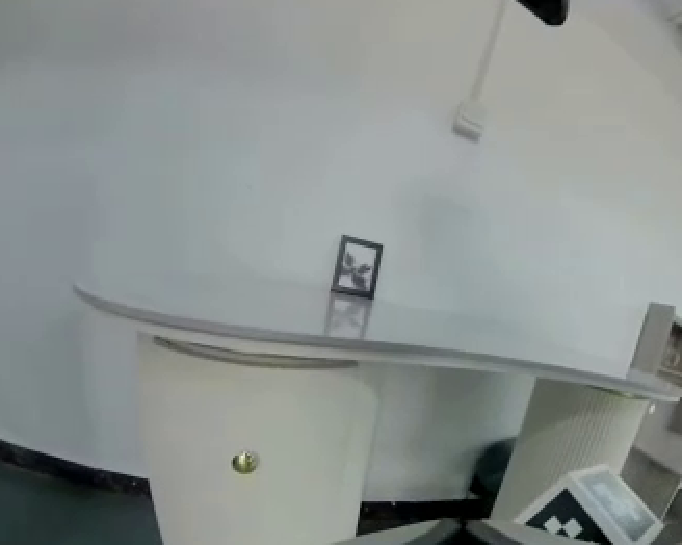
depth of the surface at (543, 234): 89.2cm
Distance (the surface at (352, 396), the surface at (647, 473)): 123.2cm
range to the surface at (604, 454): 41.3cm
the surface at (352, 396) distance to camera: 38.8cm
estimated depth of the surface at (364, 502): 86.2cm
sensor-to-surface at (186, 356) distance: 33.5cm
